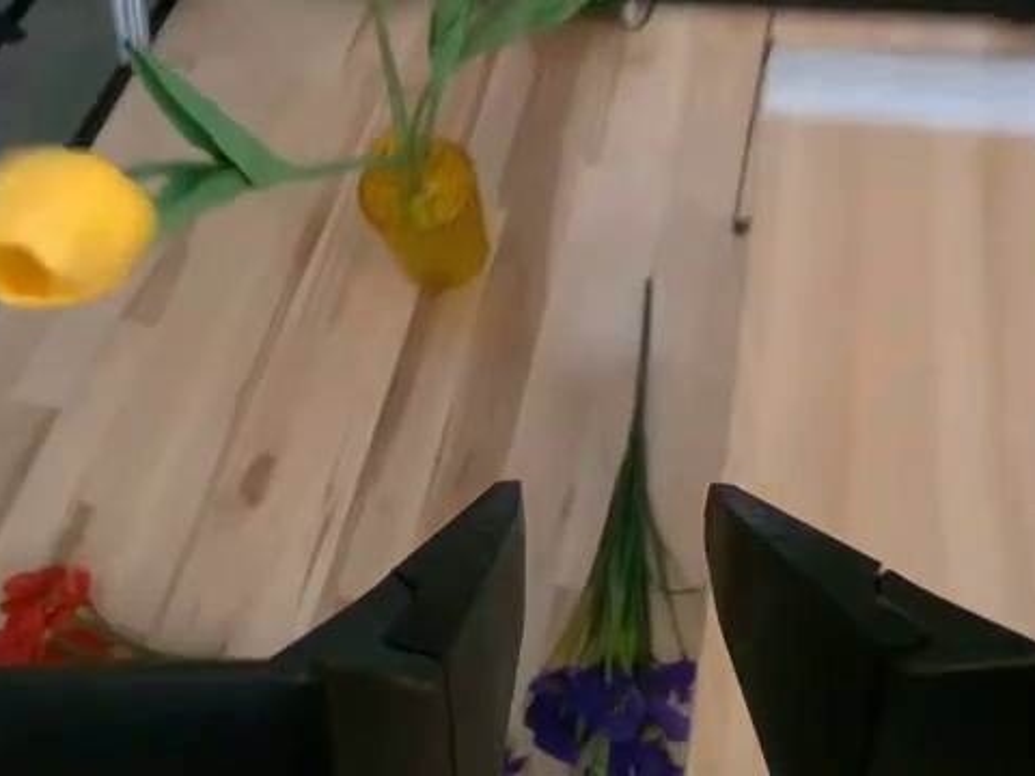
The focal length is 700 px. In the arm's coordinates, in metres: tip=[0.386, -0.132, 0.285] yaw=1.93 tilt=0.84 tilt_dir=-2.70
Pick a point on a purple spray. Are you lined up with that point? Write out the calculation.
Purple spray: at (609, 701)
Where the gripper would land if it went straight down: (627, 672)
Offset right in the picture ≈ -0.009 m
Offset up in the picture ≈ -0.014 m
Picture right, in the arm's axes = (cos(yaw), sin(yaw)) = (cos(1.93), sin(1.93)) = (-0.352, 0.936)
Picture up, in the arm's axes = (-sin(yaw), cos(yaw)) = (-0.936, -0.352)
Move = offset right × picture right + offset up × picture up = -0.009 × (-0.352, 0.936) + (-0.014) × (-0.936, -0.352) = (0.016, -0.003) m
Goal = tip + move = (0.386, -0.132) + (0.016, -0.003) = (0.402, -0.135) m
Distance to move = √(0.016² + (-0.003)²) = 0.016 m
Lined up (within 0.02 m)? 0.016 < 0.02, so yes
